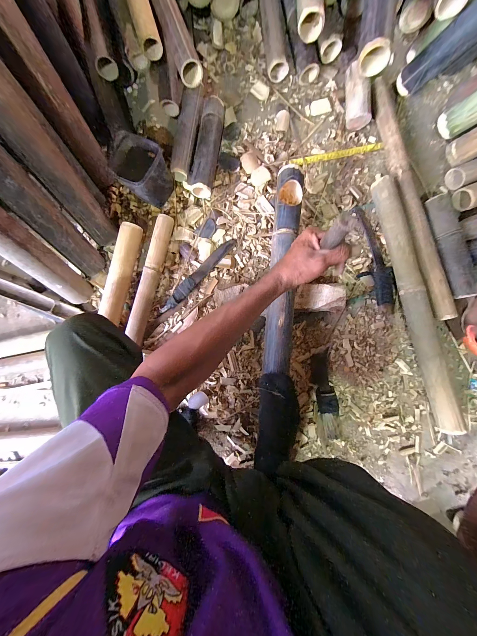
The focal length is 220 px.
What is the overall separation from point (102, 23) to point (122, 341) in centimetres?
79.2

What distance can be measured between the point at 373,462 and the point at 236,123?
3.283ft

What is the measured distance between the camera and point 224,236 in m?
0.636

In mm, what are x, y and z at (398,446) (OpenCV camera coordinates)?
(416, 334, 582)

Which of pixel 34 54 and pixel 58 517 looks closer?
pixel 58 517

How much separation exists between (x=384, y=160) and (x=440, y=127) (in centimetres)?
15.3

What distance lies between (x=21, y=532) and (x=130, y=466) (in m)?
0.069

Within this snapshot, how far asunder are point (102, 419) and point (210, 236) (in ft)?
1.763

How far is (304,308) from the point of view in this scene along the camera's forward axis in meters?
0.576

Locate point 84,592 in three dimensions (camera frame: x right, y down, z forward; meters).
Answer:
(-0.086, 0.153, 0.125)

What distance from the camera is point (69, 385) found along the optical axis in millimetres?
366

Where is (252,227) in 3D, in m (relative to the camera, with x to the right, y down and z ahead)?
(0.038, -0.254, 0.625)

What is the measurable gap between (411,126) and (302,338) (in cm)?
65.4

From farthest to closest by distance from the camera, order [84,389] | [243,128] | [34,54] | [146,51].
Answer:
[243,128] > [146,51] > [34,54] > [84,389]

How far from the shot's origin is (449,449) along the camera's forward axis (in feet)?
1.872

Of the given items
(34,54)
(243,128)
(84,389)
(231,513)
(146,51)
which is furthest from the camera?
(243,128)

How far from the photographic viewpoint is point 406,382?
0.595 meters

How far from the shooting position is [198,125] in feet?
2.053

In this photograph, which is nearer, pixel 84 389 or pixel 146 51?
pixel 84 389

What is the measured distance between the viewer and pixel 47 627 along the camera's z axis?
10.8 cm

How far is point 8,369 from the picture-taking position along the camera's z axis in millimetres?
622

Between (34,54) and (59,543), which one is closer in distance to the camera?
(59,543)

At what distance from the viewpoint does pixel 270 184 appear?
0.625 metres
